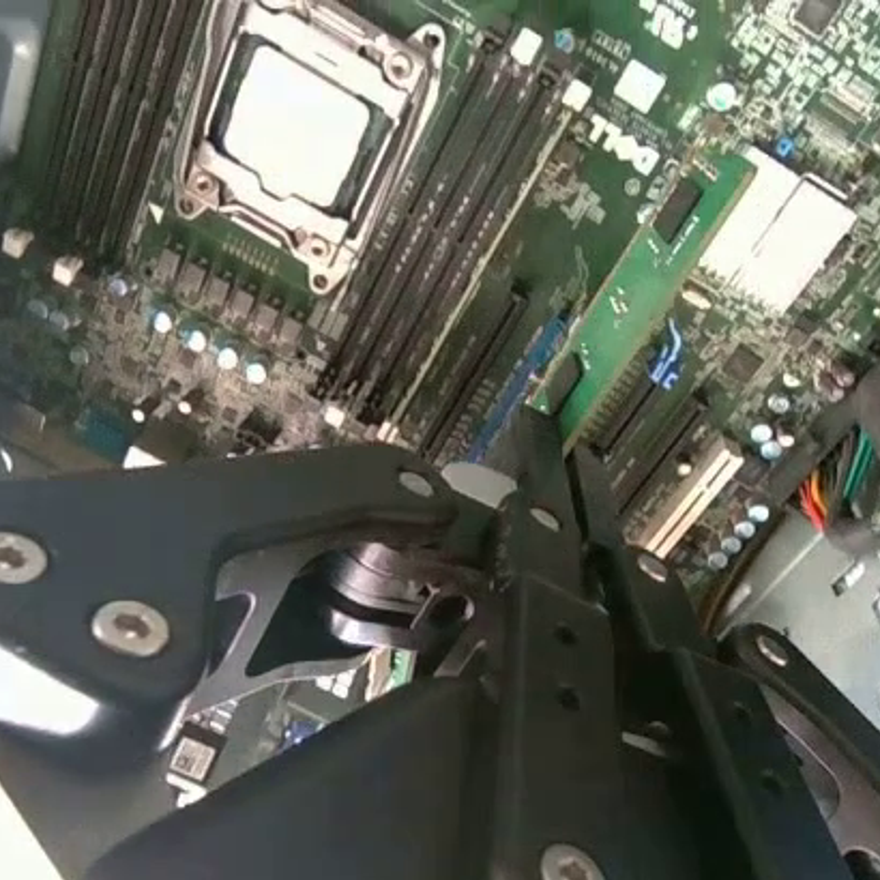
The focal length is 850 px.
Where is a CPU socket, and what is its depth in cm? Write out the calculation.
Location: (310, 127)
Edge pixels: (205, 78), (403, 171)
Size in the image = sqrt((403 - 205)**2 + (171 - 78)**2) = 219 px
Real size ~ 7.4 cm
Depth = focal length * real size / size in the image = 850 * 7.4 / 219 = 28.7 cm
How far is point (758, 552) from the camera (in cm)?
35.9
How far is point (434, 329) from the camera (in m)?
0.329
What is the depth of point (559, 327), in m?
0.318
